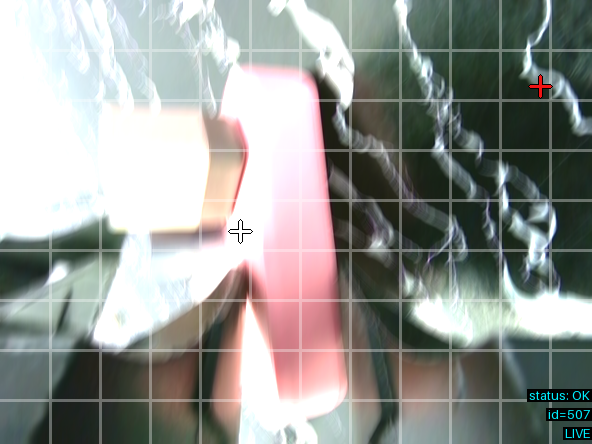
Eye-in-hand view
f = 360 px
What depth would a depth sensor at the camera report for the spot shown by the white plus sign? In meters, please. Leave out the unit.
0.14
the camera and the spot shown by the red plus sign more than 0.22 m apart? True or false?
false
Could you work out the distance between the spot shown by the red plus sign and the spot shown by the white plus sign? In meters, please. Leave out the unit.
0.11
